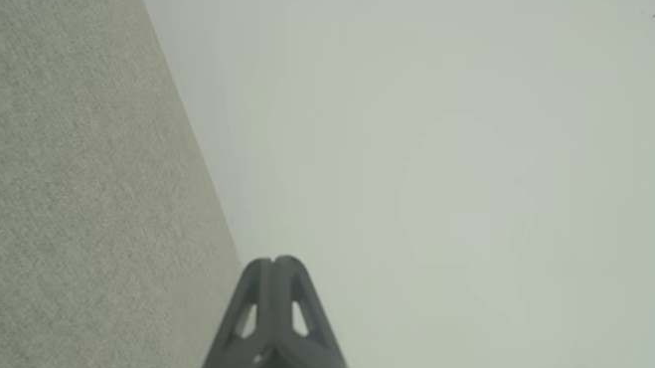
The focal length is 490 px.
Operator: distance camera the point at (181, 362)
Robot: 30.5 centimetres
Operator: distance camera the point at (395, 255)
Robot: 74.0 centimetres
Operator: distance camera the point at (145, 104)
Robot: 34.2 centimetres
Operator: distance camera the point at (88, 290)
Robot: 22.6 centimetres
